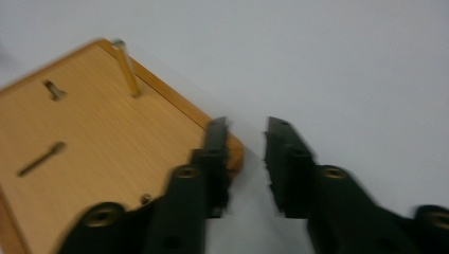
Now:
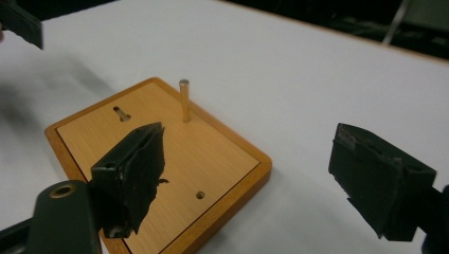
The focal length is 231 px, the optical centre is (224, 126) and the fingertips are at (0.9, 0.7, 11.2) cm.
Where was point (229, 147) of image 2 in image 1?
[188, 130]
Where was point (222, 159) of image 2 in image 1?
[178, 146]
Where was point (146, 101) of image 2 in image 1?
[88, 72]
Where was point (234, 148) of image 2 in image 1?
[194, 131]
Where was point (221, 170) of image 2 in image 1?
[175, 163]
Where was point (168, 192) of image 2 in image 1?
[105, 196]
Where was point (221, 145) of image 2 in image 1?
[178, 127]
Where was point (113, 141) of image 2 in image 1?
[40, 129]
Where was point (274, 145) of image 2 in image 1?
[249, 119]
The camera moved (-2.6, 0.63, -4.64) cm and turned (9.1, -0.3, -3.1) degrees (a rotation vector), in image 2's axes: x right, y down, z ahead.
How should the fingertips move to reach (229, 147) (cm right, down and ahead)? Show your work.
Same point in image 1: (188, 130)
Lens distortion: small
Corrected for the turn = (188, 130) rotated by (-9.1, 0.3, 3.1) degrees = (188, 165)
Disparity in x = 188 − 229 = -41 px
Pixels from centre = 188 − 224 = -36 px
Depth = (focal length × move right − pixels from centre × move ahead) ÷ disparity = (231 × (-2.6) − (-36) × (-4.64)) ÷ (-41) = (-600.6 − 167.04) ÷ (-41) = -767.64 ÷ (-41) = 18.7 cm
Right of the camera = (x − centre x) × depth ÷ focal length = (229 − 224) × 18.7 ÷ 231 = 0.4 cm
Down from the camera = (y − centre y) × depth ÷ focal length = (147 − 126) × 18.7 ÷ 231 = 1.7 cm
From the fingertips = (right, down, depth) − fingertips = (0.4, 1.7, 18.7) − (0.9, 0.7, 11.2) = (-0.5, 1.0, 7.5) cm
Between the fingers? no
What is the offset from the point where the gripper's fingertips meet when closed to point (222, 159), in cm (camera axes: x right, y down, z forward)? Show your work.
Same point in image 1: (178, 146)
Lens distortion: small
Corrected for the turn = (178, 146) rotated by (-9.1, 0.3, 3.1) degrees = (176, 181)
Disparity in x = 176 − 222 = -46 px
Pixels from centre = 176 − 224 = -48 px
Depth = (focal length × move right − pixels from centre × move ahead) ÷ disparity = (231 × (-2.6) − (-48) × (-4.64)) ÷ (-46) = (-600.6 − 222.72) ÷ (-46) = -823.32 ÷ (-46) = 17.9 cm
Right of the camera = (x − centre x) × depth ÷ focal length = (222 − 224) × 17.9 ÷ 231 = -0.2 cm
Down from the camera = (y − centre y) × depth ÷ focal length = (159 − 126) × 17.9 ÷ 231 = 2.6 cm
From the fingertips = (right, down, depth) − fingertips = (-0.2, 2.6, 17.9) − (0.9, 0.7, 11.2) = (-1.1, 1.9, 6.7) cm
Between the fingers? no
